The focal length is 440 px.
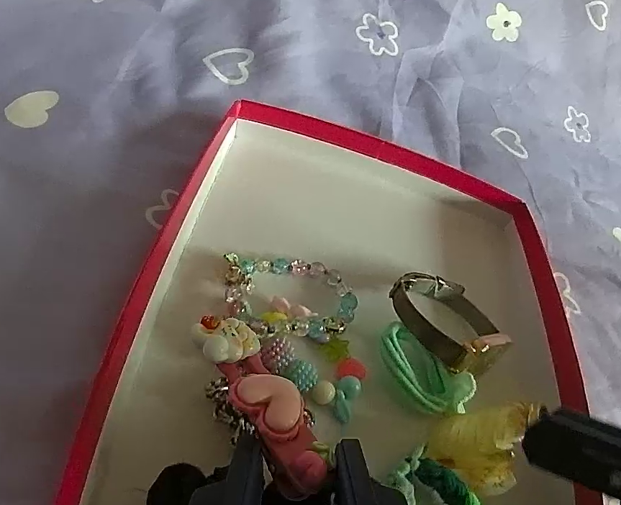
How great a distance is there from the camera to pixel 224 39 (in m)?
0.315

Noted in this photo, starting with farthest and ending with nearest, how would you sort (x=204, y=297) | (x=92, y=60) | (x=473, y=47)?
(x=473, y=47), (x=92, y=60), (x=204, y=297)

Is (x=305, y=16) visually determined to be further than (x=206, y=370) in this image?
Yes

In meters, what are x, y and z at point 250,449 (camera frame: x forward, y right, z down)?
(0.105, -0.016, 0.050)

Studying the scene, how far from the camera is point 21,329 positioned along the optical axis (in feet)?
0.501

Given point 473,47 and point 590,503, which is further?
point 473,47

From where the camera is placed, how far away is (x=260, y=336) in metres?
0.178

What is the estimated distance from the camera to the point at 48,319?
16.0 centimetres

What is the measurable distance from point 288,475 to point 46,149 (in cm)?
22.4

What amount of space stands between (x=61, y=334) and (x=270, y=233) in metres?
0.117

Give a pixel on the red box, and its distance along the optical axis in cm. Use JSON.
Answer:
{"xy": [375, 143], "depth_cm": 28.6}

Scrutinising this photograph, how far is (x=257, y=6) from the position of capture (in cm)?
32.0

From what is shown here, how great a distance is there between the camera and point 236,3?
31.9 cm

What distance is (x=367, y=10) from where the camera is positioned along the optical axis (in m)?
0.355

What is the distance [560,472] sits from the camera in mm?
121

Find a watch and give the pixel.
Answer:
[443, 315]

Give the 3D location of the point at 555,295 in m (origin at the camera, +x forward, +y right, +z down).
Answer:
(0.234, 0.145, 0.019)

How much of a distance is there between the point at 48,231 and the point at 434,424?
0.201 meters

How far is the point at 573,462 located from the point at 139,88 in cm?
32.1

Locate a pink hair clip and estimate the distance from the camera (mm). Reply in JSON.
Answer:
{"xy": [278, 424], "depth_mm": 109}
